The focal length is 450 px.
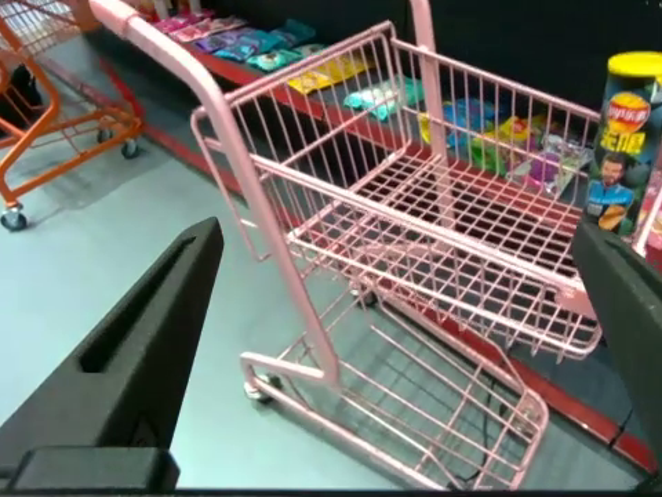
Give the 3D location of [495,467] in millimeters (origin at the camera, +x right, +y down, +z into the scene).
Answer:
(348, 459, 898)

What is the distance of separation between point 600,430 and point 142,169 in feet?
5.902

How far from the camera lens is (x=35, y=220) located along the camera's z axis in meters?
1.743

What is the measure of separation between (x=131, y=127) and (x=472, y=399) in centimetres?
176.6

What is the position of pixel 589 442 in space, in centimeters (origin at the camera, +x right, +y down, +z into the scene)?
(55.4, 41.4, 89.8)

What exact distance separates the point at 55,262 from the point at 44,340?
0.323 meters

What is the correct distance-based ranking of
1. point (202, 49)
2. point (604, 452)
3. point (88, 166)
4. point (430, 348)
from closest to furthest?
point (604, 452) < point (430, 348) < point (202, 49) < point (88, 166)

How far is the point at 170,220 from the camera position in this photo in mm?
1647

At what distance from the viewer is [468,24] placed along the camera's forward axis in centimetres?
99.3

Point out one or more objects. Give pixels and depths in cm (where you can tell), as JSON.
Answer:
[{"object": "cart", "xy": [339, 193]}, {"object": "can", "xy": [632, 140], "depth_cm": 45.1}]

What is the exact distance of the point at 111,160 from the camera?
1943 millimetres

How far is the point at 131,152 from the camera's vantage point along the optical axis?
6.328 ft

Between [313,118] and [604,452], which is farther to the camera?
[313,118]

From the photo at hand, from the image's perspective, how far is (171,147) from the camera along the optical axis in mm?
1914

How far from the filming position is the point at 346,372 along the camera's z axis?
1.099 meters

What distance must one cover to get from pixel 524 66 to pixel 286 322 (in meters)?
0.852

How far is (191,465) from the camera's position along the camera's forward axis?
3.296 feet

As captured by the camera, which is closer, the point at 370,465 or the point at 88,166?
the point at 370,465
